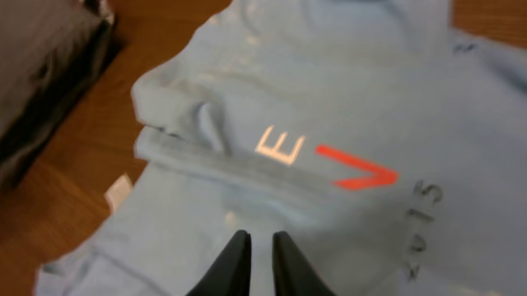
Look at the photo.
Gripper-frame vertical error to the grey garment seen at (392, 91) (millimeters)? 28 millimetres up
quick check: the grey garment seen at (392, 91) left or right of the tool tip right
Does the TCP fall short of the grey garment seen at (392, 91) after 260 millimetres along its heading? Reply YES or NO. NO
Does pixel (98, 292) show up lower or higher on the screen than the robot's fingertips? lower
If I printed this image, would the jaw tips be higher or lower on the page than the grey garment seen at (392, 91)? lower
